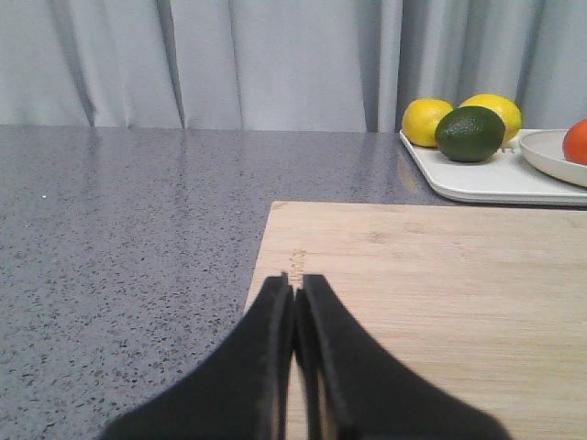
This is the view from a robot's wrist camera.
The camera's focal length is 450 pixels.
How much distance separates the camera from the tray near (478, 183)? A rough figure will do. Along the camera's viewing axis, the tray near (478, 183) is 47 centimetres out.
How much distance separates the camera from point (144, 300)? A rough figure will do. Along the camera's viewing axis, point (144, 300) is 27 centimetres out.
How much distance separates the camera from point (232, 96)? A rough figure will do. Along the camera's viewing axis, point (232, 96) is 67 centimetres out.
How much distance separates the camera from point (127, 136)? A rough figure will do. Along the camera's viewing axis, point (127, 136) is 65 centimetres out.
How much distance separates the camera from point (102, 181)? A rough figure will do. Along the camera's viewing axis, point (102, 181) is 48 centimetres out.
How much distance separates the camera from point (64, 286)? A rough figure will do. Along the camera's viewing axis, point (64, 286) is 29 centimetres out.
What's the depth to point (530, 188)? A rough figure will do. From where the picture was taken, point (530, 188) is about 46 centimetres away.
